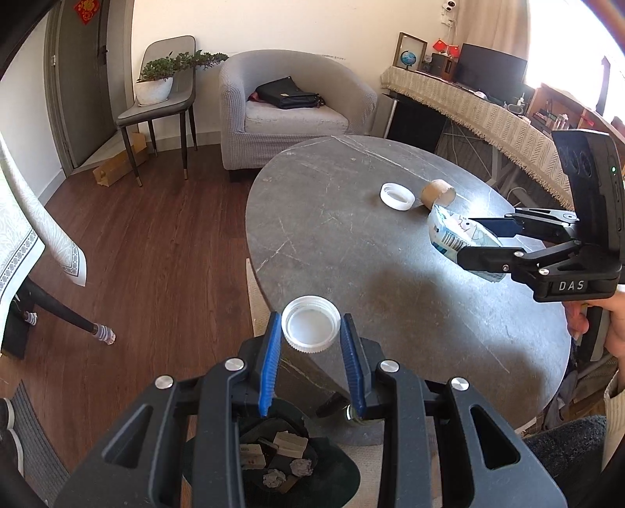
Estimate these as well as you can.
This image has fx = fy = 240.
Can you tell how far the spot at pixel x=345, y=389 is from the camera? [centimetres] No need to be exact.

12

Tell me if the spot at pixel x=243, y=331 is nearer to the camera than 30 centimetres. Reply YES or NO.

NO

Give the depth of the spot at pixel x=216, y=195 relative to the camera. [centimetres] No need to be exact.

105

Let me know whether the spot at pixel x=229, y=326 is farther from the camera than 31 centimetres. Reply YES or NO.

YES

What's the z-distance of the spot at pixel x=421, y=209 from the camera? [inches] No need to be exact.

10

